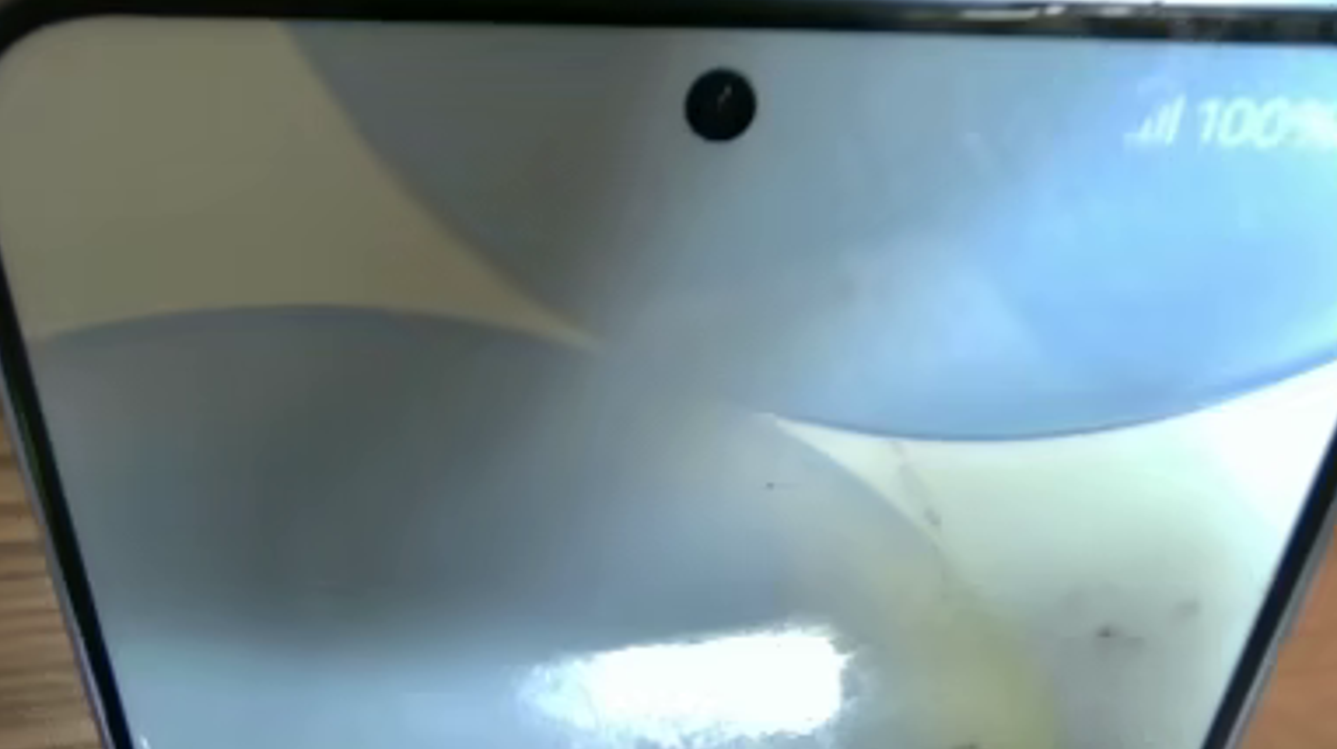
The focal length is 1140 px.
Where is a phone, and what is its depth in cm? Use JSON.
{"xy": [694, 365], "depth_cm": 6.1}
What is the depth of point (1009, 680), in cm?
7.3
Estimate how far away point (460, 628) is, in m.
0.07
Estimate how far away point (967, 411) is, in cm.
6.3
